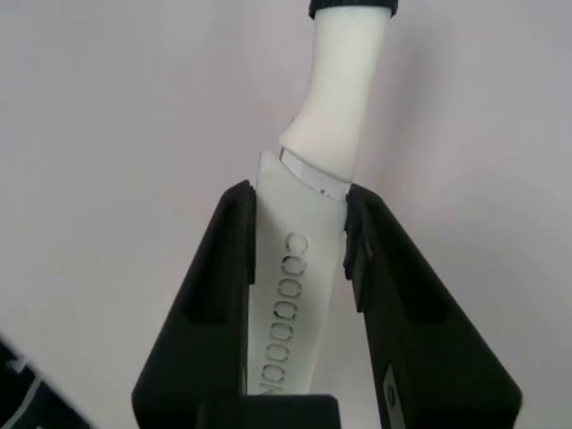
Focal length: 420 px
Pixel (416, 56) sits 21.1 cm from the camera.
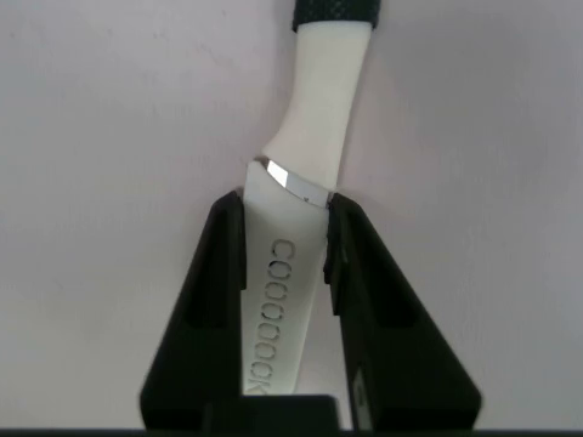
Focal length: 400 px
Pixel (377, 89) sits 11.5 cm from the camera.
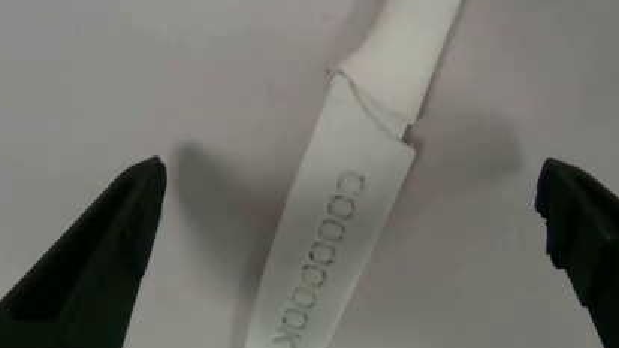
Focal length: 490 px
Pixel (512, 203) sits 14.3 cm from the camera.
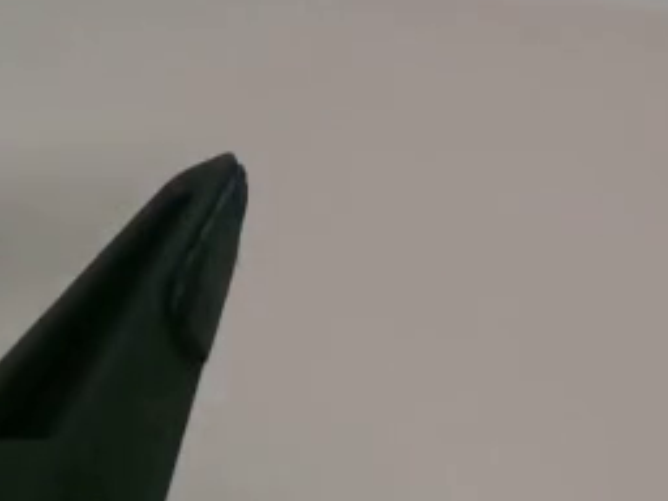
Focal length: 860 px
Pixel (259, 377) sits 37.4 cm from the camera.
